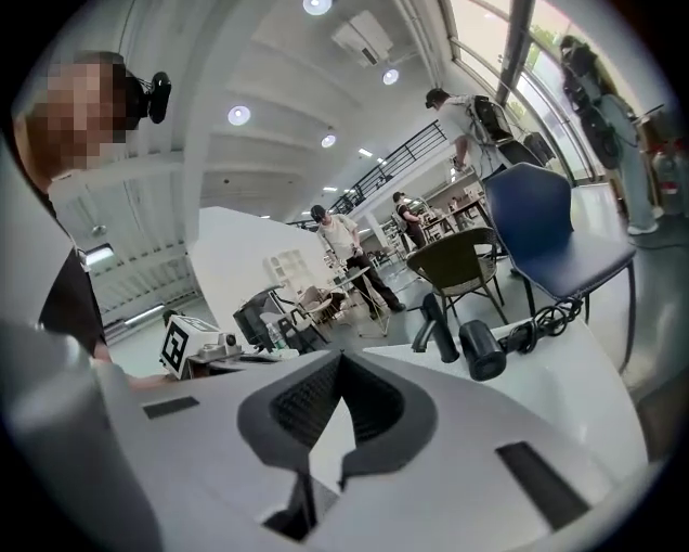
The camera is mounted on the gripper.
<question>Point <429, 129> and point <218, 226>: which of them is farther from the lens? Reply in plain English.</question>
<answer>Point <429, 129>, I'd say.</answer>
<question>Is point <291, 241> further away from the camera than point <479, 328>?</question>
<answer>yes</answer>
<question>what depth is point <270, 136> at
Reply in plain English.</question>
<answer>I'd estimate 3.63 meters.</answer>
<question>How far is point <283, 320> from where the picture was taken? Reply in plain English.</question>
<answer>Roughly 1.71 meters from the viewpoint.</answer>
